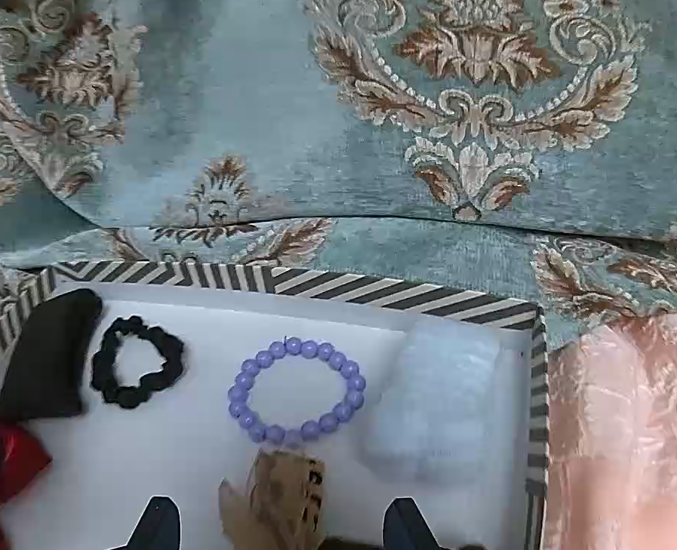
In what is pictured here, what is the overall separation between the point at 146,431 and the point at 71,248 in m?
0.203

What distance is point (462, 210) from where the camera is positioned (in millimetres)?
290

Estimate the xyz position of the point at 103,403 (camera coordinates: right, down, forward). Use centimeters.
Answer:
(-13.6, 7.0, 23.7)

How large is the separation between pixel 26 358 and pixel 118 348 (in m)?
0.061

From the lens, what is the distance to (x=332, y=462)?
0.199 m

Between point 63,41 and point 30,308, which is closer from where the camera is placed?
point 30,308

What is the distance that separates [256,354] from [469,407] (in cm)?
12.1

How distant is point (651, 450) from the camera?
0.184m

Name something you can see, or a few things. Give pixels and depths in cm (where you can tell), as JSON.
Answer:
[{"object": "black scrunchie", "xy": [136, 360], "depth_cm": 26.1}, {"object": "teal patterned cushion", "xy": [422, 45], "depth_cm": 26.7}, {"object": "black bow", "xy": [48, 358], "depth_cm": 23.6}, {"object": "purple bead bracelet", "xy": [297, 392]}]

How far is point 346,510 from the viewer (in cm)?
18.1

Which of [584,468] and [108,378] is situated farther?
[108,378]

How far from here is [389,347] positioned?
24.8 centimetres

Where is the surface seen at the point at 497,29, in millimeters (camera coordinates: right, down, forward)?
(102, -159, 252)

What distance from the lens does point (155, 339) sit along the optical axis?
263 mm

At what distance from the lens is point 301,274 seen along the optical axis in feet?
0.838

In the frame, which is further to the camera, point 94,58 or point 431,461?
point 94,58

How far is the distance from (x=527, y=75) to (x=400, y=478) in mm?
246

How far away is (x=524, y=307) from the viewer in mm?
224
